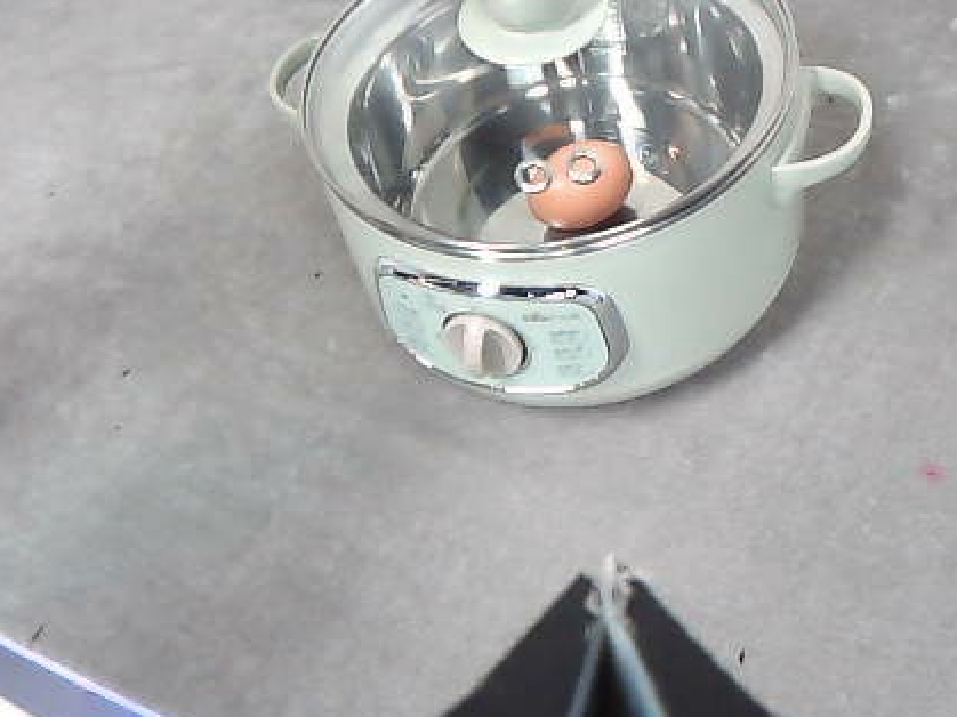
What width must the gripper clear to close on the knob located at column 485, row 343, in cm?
Around 4 cm, I'd say.
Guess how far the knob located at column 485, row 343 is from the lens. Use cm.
Estimated at 47 cm.
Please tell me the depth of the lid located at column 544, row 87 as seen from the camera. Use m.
Maybe 0.57 m.
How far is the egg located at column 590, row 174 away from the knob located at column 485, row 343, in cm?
About 12 cm apart.
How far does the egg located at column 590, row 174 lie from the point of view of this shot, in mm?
The camera is 531 mm from the egg located at column 590, row 174.
